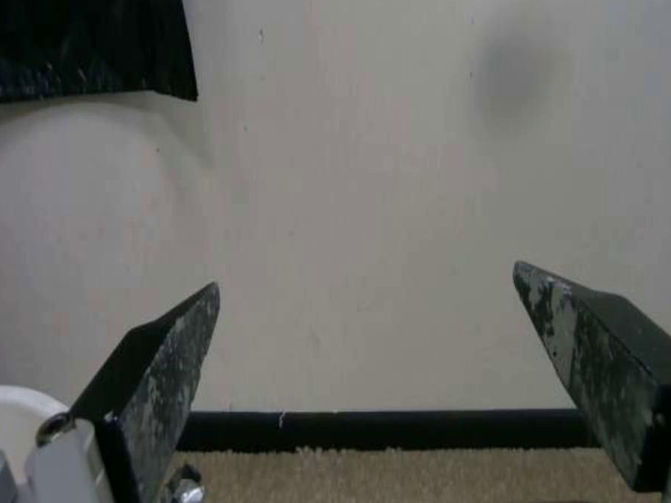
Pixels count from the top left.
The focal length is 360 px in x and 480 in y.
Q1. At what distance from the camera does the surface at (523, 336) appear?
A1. Around 20.5 inches.

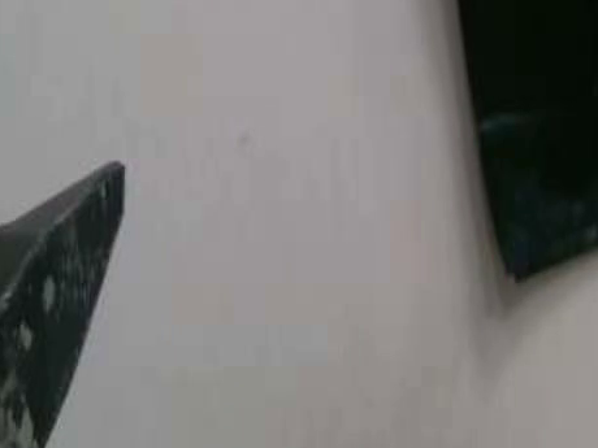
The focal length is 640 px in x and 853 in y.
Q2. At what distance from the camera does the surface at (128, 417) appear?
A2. Around 20.0 inches.

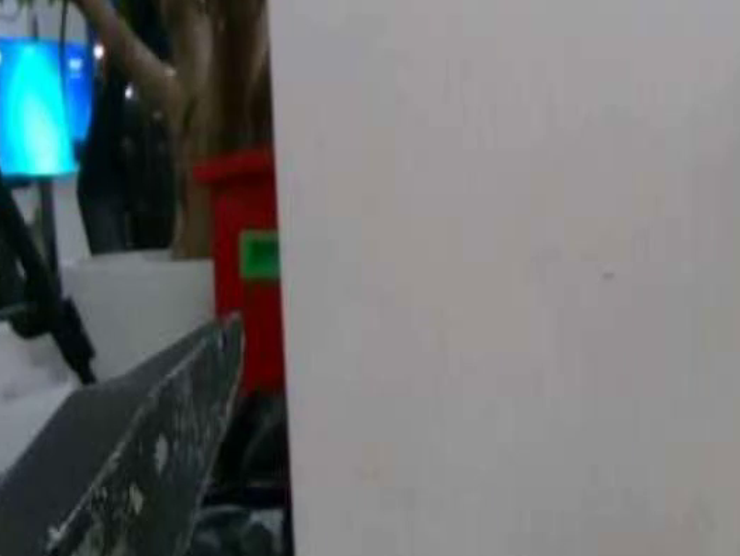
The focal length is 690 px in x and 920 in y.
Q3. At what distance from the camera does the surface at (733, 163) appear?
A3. Around 18.0 inches.

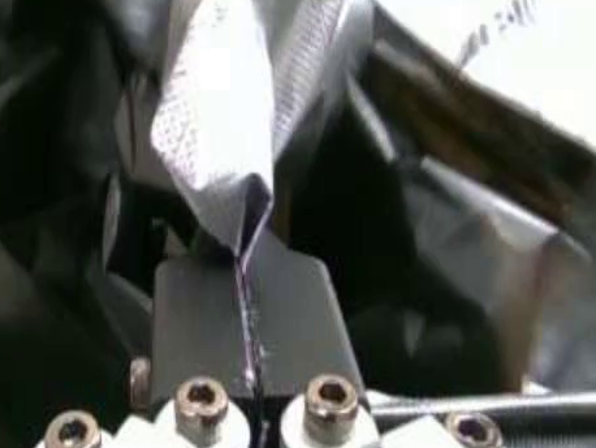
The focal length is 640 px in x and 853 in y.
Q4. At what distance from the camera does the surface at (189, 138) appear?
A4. Around 5.1 inches.

